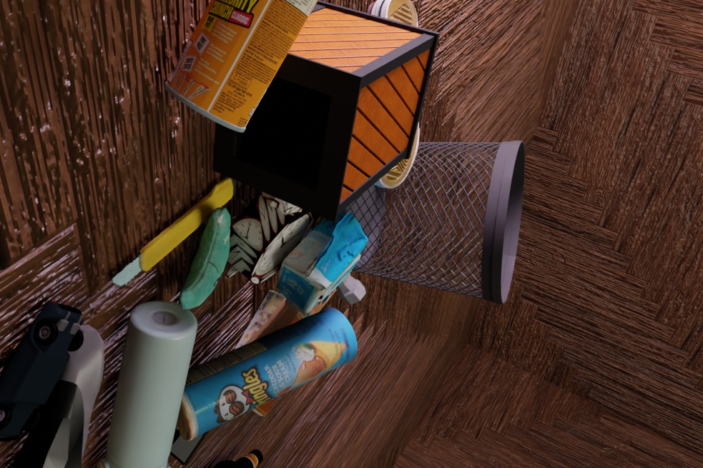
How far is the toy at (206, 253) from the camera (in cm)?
64.8
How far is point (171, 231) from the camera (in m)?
0.618
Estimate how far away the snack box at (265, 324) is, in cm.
92.2
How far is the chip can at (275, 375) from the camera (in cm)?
76.1
